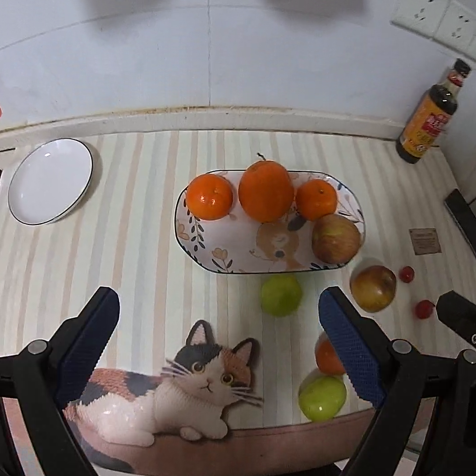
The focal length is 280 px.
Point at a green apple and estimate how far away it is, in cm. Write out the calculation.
Location: (280, 295)
Endpoints: (259, 296), (303, 296)
Span in the image = 303 - 259 = 44 px
Actual span ≈ 5.2 cm
Depth = focal length · actual span / span in the image = 280 · 5.2 / 44 = 33.1 cm
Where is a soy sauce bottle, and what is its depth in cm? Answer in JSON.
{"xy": [427, 122], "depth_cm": 37.3}
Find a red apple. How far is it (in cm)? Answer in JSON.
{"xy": [373, 287], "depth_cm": 30.2}
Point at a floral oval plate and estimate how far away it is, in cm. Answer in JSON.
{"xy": [228, 257], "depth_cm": 36.6}
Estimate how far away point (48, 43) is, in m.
0.30
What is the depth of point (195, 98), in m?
0.44
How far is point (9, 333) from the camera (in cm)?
30.8
